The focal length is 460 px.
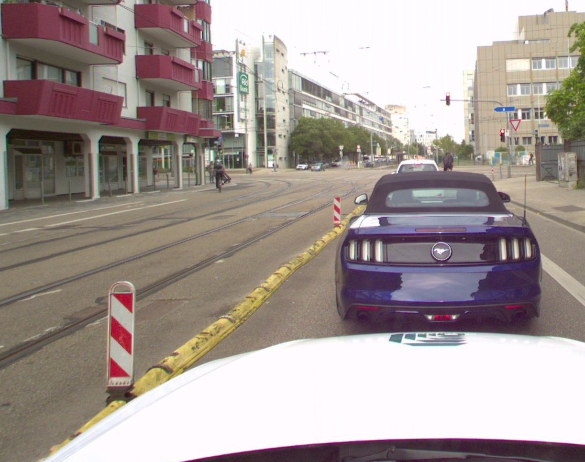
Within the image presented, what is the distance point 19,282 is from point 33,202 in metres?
18.7

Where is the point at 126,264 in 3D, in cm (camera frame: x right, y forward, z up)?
(-236, 828, -42)

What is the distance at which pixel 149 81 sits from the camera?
92.6 ft

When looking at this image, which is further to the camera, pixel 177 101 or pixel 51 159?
pixel 177 101

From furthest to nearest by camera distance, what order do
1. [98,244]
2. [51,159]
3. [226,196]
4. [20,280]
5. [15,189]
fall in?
[51,159] → [15,189] → [226,196] → [98,244] → [20,280]

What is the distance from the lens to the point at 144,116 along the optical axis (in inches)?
1084

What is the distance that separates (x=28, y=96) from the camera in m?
19.6

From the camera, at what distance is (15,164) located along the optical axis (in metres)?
26.1

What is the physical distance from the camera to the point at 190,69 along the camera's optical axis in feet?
95.8

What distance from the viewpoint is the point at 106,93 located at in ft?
83.2

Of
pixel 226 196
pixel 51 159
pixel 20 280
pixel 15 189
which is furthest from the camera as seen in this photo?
pixel 51 159

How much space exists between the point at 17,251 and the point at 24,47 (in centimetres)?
1331

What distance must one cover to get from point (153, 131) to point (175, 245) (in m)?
21.0

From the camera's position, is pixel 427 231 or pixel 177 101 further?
pixel 177 101

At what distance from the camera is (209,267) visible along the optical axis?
7.48 m

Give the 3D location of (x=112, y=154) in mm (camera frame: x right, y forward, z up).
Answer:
(-10613, 32762, 5006)

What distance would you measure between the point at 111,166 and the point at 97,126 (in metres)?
7.69

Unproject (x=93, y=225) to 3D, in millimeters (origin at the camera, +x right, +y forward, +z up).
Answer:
(-4866, 14130, 276)

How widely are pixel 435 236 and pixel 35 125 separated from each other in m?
21.3

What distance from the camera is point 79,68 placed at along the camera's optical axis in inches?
922

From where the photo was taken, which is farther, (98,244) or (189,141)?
(189,141)

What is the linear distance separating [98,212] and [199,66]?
61.2 feet

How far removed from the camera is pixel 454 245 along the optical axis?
138 inches
